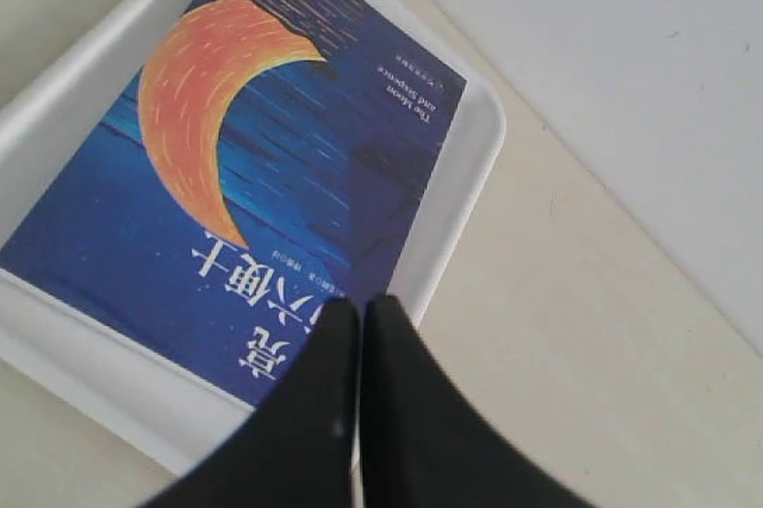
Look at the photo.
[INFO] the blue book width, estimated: 0.147 metres
